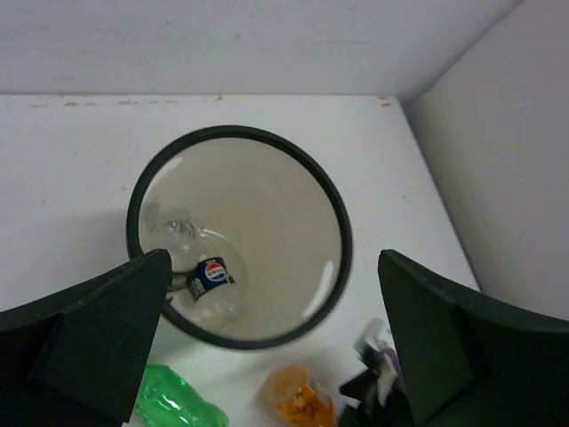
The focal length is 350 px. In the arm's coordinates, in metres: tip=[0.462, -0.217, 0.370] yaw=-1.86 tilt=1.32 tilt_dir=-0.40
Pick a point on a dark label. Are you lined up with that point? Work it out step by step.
Dark label: at (210, 274)
Going straight down, the gripper lands at: (170, 332)
Gap right in the picture ~ 0.033 m
Gap up in the picture ~ 0.066 m
Picture right, in the arm's axes = (cos(yaw), sin(yaw)) = (cos(-1.86), sin(-1.86)) = (-0.285, -0.958)
Picture up, in the arm's axes = (-sin(yaw), cos(yaw)) = (0.958, -0.285)
Move = gap right * picture right + gap up * picture up = 0.033 * (-0.285, -0.958) + 0.066 * (0.958, -0.285) = (0.054, -0.050) m
Target = tip + move = (0.462, -0.217) + (0.054, -0.050) = (0.516, -0.267) m
Distance to move = sqrt(0.054**2 + (-0.050)**2) = 0.074 m
Lined up (within 0.02 m)? 0.074 >= 0.02, so no
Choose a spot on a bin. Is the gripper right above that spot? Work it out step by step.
Bin: at (342, 241)
Going straight down, the gripper lands at: (170, 332)
Gap right in the picture ~ 0.120 m
Gap up in the picture ~ 0.067 m
Picture right, in the arm's axes = (cos(yaw), sin(yaw)) = (cos(-1.86), sin(-1.86)) = (-0.285, -0.958)
Picture up, in the arm's axes = (-sin(yaw), cos(yaw)) = (0.958, -0.285)
Move = gap right * picture right + gap up * picture up = 0.120 * (-0.285, -0.958) + 0.067 * (0.958, -0.285) = (0.030, -0.134) m
Target = tip + move = (0.462, -0.217) + (0.030, -0.134) = (0.492, -0.351) m
Distance to move = sqrt(0.030**2 + (-0.134)**2) = 0.137 m
Lined up (within 0.02 m)? 0.137 >= 0.02, so no
